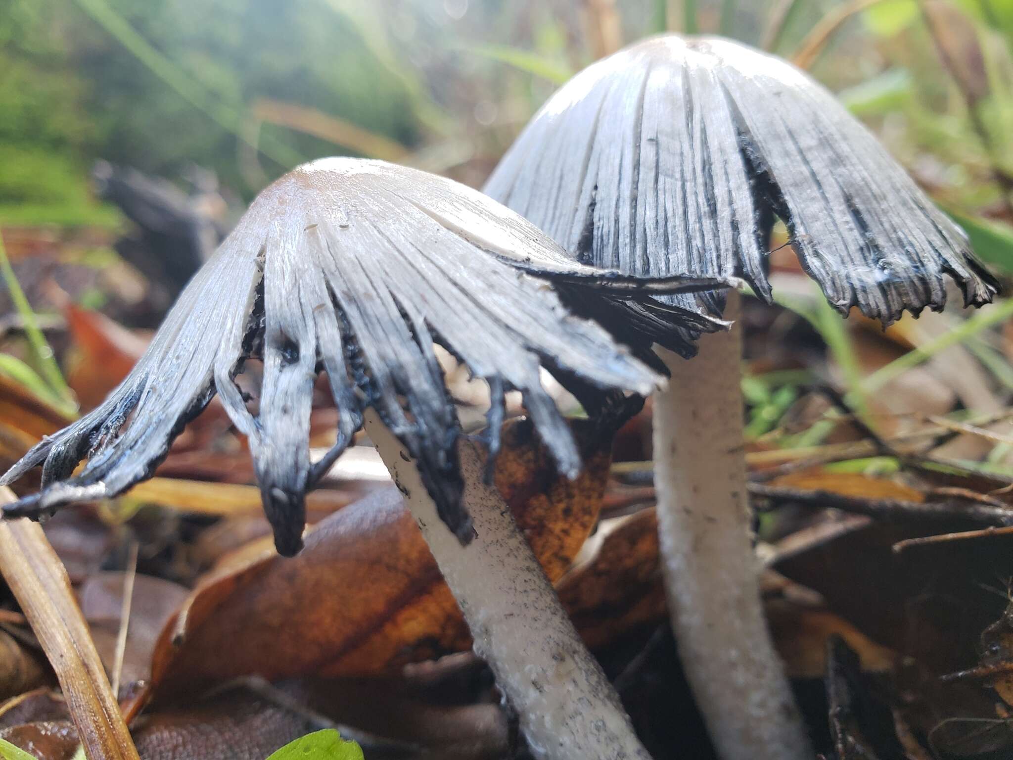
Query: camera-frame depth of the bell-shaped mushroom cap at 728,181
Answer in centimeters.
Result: The depth is 9.3 centimeters.
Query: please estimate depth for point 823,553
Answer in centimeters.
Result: About 12.6 centimeters from the camera.
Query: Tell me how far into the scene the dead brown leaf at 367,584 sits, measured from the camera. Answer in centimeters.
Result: 11.0 centimeters, roughly.
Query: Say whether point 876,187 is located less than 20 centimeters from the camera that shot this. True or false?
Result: True.
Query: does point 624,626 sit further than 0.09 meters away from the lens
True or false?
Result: True.
